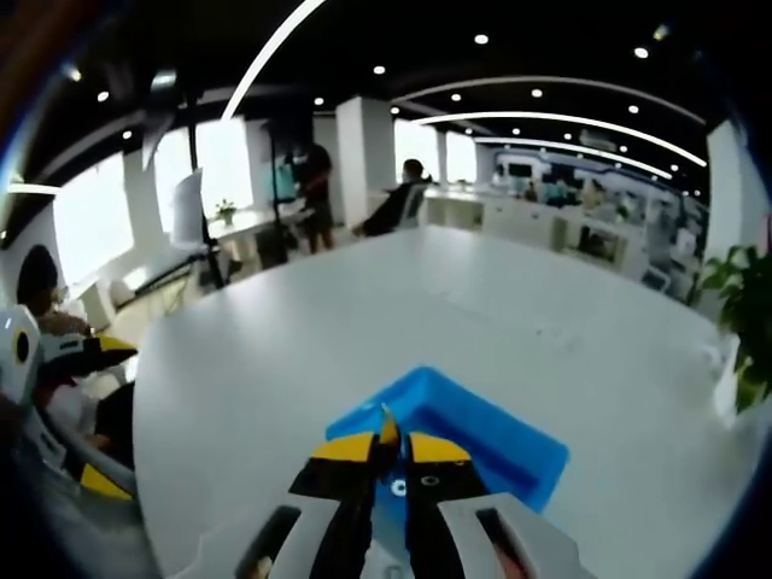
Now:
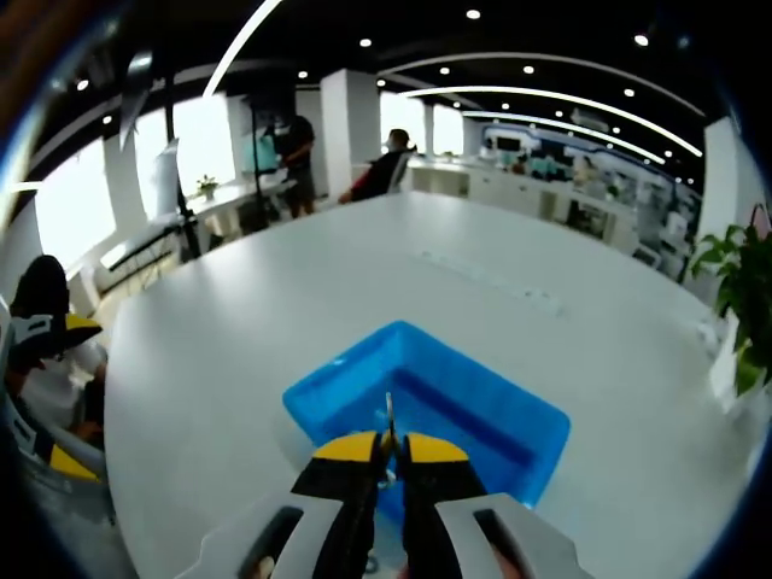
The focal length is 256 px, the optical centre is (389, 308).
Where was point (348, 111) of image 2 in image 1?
[363, 140]
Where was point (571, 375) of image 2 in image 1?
[576, 409]
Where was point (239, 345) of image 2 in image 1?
[269, 380]
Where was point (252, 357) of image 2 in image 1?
[283, 392]
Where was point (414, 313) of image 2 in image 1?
[433, 353]
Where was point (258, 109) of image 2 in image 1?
[278, 137]
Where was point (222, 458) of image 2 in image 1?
[256, 484]
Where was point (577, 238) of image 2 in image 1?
[588, 269]
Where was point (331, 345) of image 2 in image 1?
[357, 384]
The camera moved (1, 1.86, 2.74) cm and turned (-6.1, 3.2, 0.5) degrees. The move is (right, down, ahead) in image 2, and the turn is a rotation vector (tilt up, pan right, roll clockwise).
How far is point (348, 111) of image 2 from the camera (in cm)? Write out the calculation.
Match in image 1: (363, 140)
Lens distortion: too large to triangulate
Depth ≈ 253.4 cm
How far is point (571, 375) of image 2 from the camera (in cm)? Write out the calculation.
Match in image 1: (576, 409)
Lens distortion: too large to triangulate
Depth ≈ 22.3 cm
